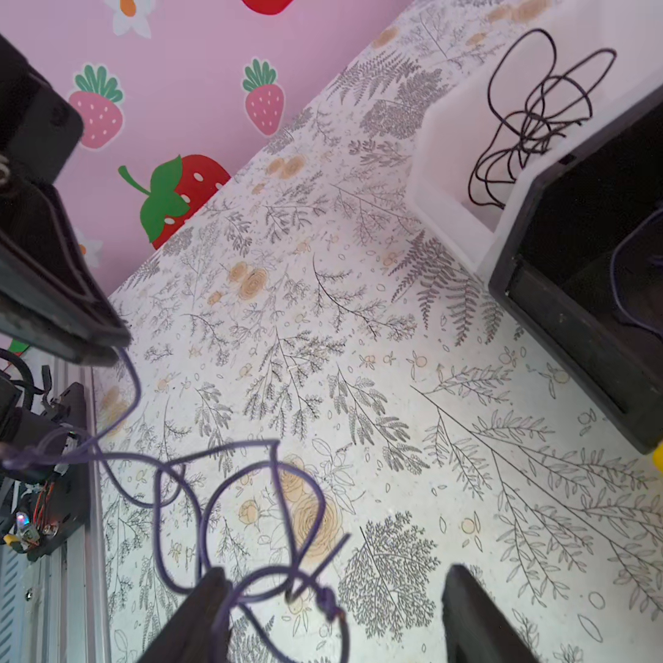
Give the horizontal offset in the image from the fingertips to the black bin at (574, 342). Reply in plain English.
In the left-right direction, the black bin at (574, 342) is displaced from the claw by 4.7 inches to the right.
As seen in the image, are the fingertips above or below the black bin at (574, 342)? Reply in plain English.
In the image, the fingertips are below the black bin at (574, 342).
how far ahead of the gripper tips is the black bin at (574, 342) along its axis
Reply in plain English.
The forward offset of the black bin at (574, 342) from the gripper's fingertips along the approach axis is 5.1 inches.
